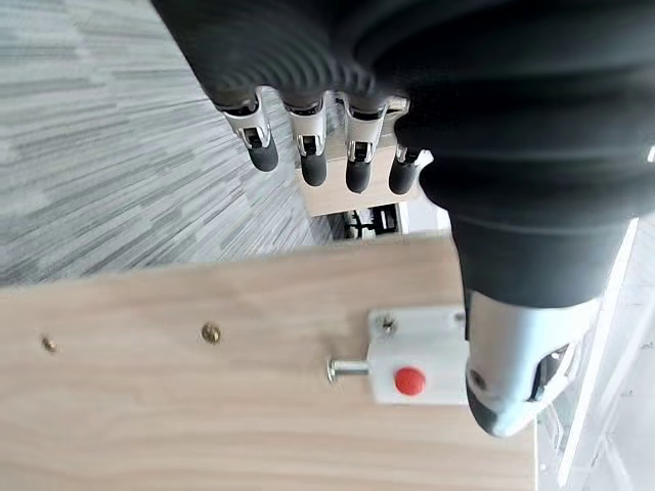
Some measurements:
Does the spot at pixel column 441, row 190 lie beyond 4 in of the camera? Yes or no? Answer: no
Could you estimate how far the spot at pixel column 115, row 106 is from the camera? No need to be exact. Answer: 36 in
Which is the far one, the spot at pixel column 297, row 65 or the spot at pixel column 364, row 179? Answer: the spot at pixel column 364, row 179
How far from the camera would you say the spot at pixel column 70, row 197 is? No need to be exact. Answer: 30 in
Estimate depth: the spot at pixel column 413, row 82. No need to be exact. Answer: 2 in
